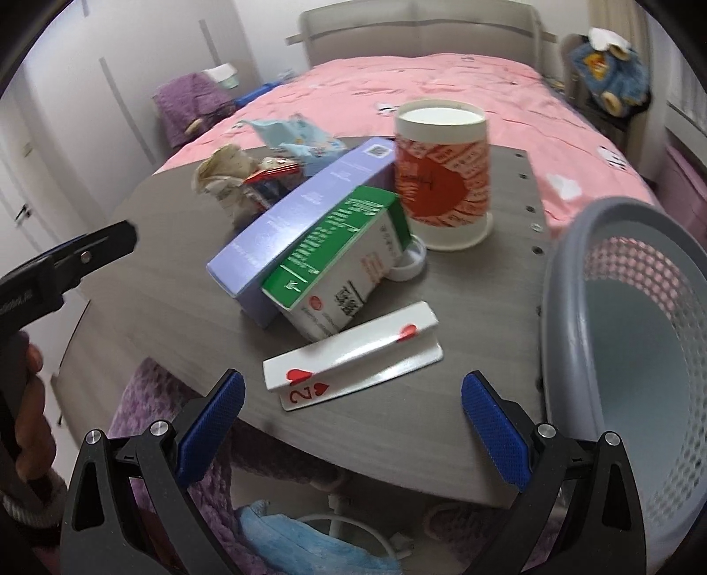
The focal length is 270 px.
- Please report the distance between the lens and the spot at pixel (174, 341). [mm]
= 168
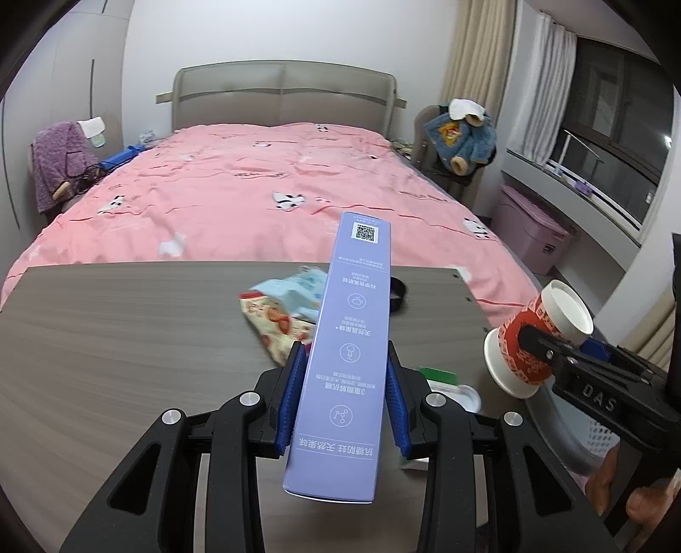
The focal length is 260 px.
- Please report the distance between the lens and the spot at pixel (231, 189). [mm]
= 609
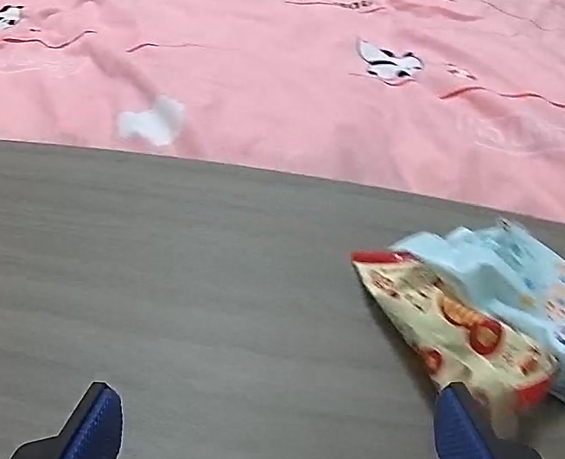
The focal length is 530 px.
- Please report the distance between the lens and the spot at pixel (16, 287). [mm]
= 235
